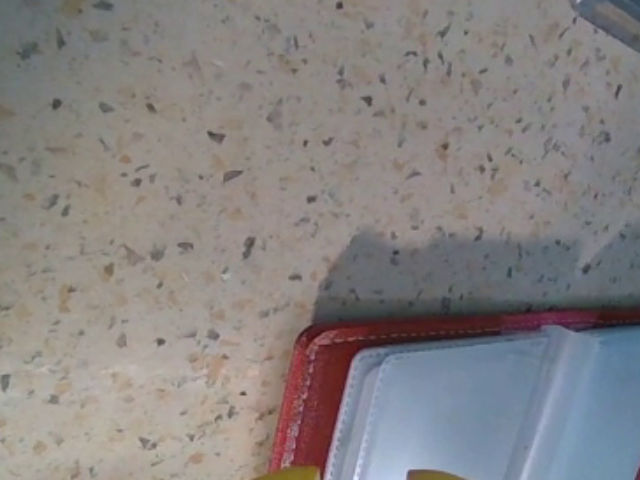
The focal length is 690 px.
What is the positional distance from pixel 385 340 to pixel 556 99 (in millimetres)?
69

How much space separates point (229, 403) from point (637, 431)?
145 mm

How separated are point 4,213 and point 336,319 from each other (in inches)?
2.67

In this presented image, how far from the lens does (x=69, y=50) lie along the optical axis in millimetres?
101

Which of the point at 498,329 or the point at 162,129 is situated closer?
the point at 162,129

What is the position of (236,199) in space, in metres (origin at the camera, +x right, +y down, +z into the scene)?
(-0.015, -0.007, 0.123)

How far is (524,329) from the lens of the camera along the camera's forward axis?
0.564ft

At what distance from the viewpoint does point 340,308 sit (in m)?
0.144

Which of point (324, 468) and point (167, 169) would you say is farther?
point (324, 468)

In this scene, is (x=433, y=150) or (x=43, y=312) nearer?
(x=43, y=312)

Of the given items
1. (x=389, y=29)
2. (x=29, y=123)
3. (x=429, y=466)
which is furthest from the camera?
(x=429, y=466)

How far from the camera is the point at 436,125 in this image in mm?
142

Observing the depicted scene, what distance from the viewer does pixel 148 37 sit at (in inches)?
4.19

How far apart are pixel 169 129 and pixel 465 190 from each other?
0.069 metres

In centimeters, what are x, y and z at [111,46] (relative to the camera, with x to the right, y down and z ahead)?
(-3.1, -2.9, 10.4)

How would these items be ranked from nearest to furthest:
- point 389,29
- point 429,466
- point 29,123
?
point 29,123
point 389,29
point 429,466

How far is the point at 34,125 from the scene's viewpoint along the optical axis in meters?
0.102

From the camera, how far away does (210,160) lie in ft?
0.388

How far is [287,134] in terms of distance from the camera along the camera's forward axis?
12.4 cm

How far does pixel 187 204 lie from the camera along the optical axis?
119 mm

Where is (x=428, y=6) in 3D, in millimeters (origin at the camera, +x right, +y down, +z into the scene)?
(21, -45, 131)

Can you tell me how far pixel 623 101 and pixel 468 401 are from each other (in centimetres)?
8.6
